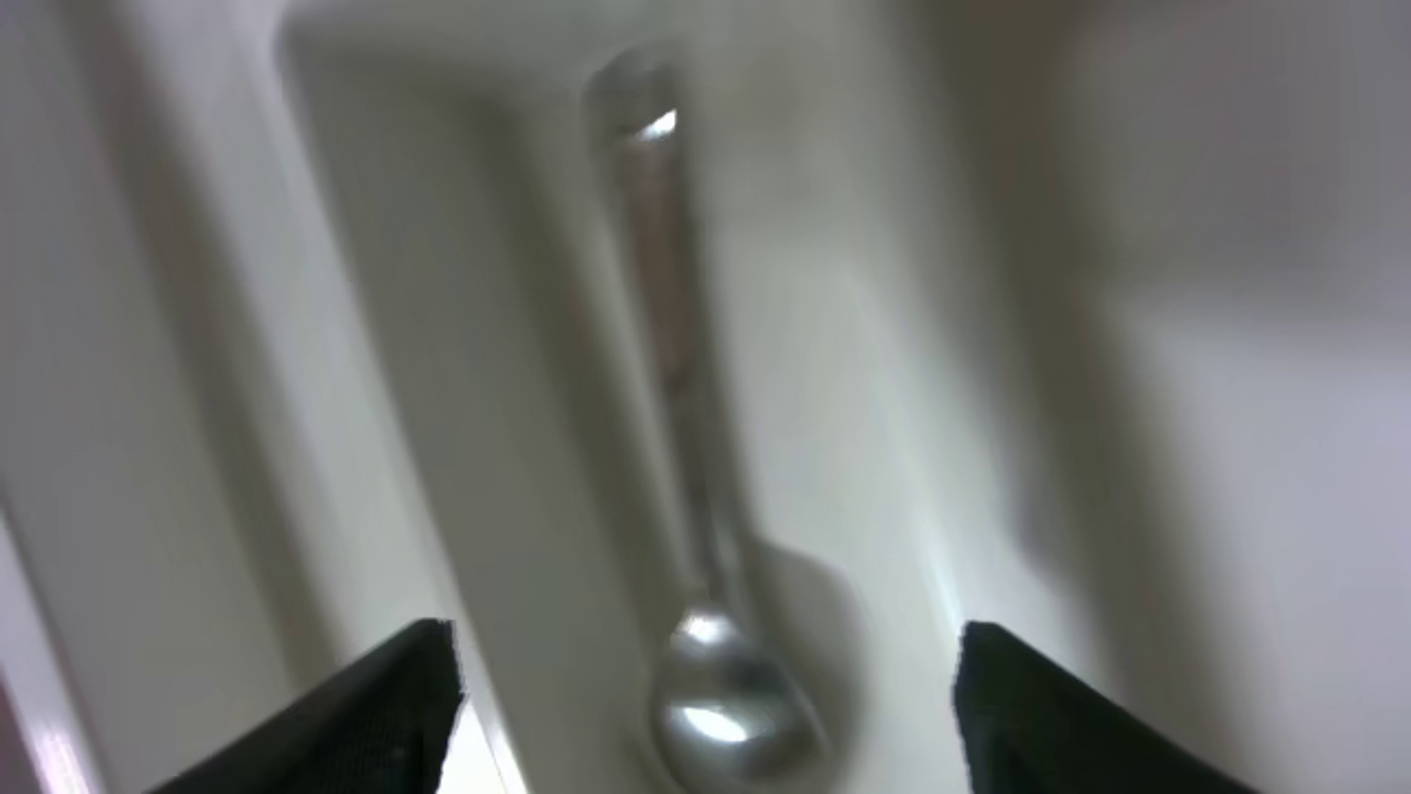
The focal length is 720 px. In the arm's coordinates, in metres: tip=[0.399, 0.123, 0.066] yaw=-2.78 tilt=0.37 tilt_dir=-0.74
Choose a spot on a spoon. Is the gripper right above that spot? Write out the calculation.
Spoon: at (737, 728)
Going straight down, the gripper lands at: (754, 512)
Offset right in the image ≈ -0.003 m
Offset up in the image ≈ -0.050 m
Image right, in the arm's axes = (cos(yaw), sin(yaw)) = (cos(-2.78), sin(-2.78)) = (-0.935, -0.354)
Image up, in the arm's axes = (-sin(yaw), cos(yaw)) = (0.354, -0.935)
Move = offset right × image right + offset up × image up = -0.003 × (-0.935, -0.354) + (-0.050) × (0.354, -0.935) = (-0.015, 0.048) m
Target = tip + move = (0.399, 0.123) + (-0.015, 0.048) = (0.384, 0.171) m
Distance to move = √((-0.015)² + 0.048²) = 0.050 m
Lined up (within 0.02 m)? 0.050 ≥ 0.02, so no
